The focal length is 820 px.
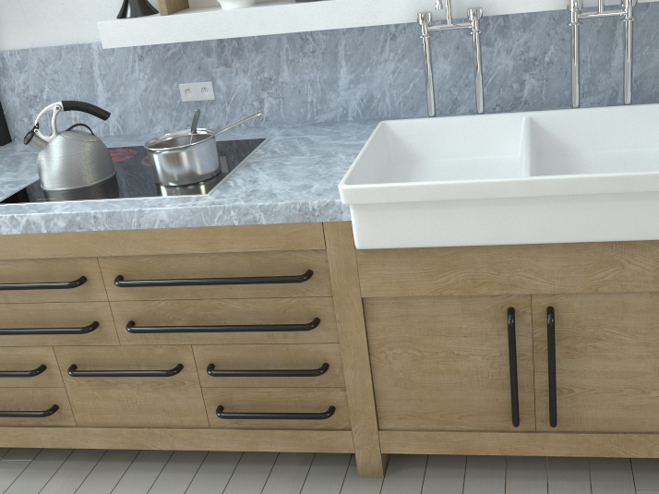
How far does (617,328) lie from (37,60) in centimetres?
246

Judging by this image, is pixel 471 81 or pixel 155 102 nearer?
pixel 471 81

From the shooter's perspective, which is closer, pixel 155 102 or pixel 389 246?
pixel 389 246

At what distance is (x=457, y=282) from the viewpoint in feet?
7.60

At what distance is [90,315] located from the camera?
2656mm

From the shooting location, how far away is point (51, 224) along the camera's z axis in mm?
2542

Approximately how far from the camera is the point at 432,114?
112 inches

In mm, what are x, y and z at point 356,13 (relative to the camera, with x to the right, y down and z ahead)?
(94, -796, 2810)

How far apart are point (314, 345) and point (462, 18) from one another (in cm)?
120

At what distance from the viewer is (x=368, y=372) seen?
2499 millimetres

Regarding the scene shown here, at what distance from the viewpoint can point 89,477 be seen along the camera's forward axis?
2.88m

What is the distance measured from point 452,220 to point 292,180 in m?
0.56

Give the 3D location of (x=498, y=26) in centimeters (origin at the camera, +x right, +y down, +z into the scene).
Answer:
(60, -79, 291)

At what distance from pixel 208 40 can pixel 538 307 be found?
1670 millimetres

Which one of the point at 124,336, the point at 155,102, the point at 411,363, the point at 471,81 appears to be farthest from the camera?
the point at 155,102

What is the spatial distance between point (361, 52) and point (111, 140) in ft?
3.50

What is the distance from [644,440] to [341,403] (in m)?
0.93

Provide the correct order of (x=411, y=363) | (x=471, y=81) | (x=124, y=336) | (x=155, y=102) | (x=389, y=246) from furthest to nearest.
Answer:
(x=155, y=102) > (x=471, y=81) > (x=124, y=336) > (x=411, y=363) > (x=389, y=246)

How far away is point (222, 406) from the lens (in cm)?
268

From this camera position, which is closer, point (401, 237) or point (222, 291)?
point (401, 237)

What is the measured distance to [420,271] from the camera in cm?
233

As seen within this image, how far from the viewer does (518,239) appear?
86.6 inches

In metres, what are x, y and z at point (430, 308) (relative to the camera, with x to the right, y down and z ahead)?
(0.30, 0.18, 2.38)
